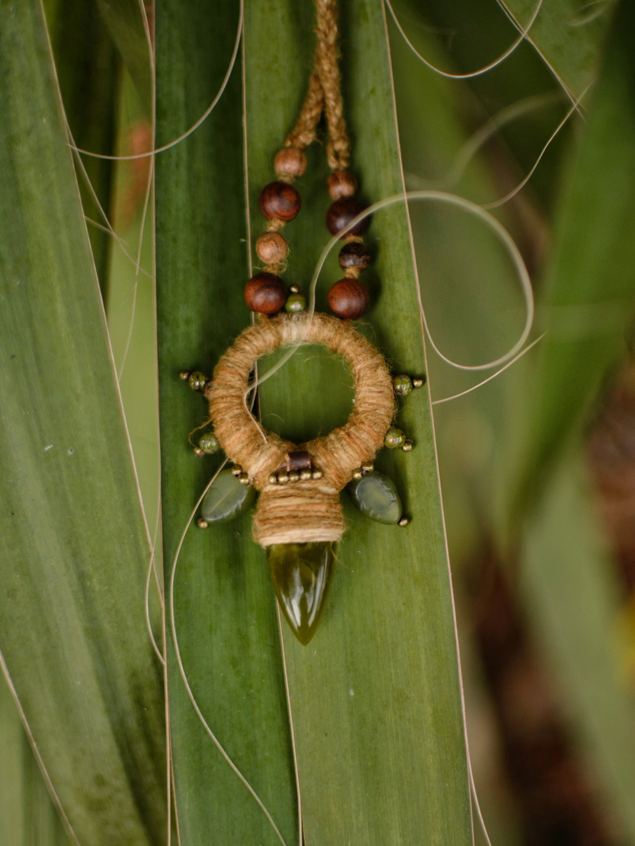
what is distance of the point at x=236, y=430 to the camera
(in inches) 4.7 inches
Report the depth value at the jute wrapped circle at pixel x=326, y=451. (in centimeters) 11.7 centimeters
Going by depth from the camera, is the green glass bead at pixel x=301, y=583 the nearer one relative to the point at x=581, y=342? nope
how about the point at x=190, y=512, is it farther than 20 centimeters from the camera nope
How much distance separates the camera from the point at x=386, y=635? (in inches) 4.4 inches
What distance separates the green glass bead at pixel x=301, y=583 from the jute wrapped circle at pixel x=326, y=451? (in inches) 1.0 inches
